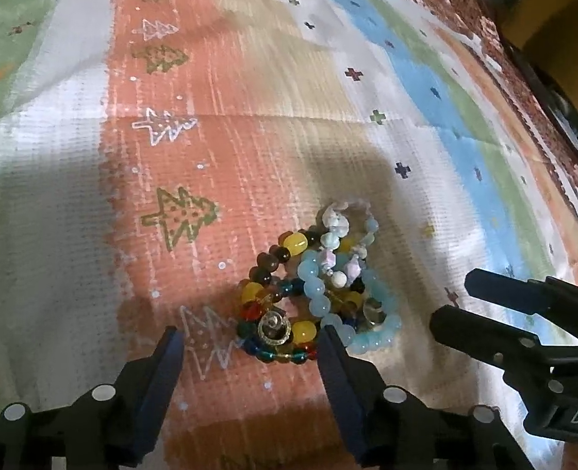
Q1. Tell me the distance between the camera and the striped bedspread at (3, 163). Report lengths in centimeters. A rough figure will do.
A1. 13 cm

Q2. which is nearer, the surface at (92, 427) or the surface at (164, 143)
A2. the surface at (92, 427)

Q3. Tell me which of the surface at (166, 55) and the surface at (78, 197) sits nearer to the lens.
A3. the surface at (78, 197)

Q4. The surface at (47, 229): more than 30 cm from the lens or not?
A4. no

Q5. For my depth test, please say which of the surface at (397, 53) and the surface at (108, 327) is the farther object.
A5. the surface at (397, 53)

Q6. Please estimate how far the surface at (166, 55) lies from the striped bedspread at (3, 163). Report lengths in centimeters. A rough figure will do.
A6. 14 cm

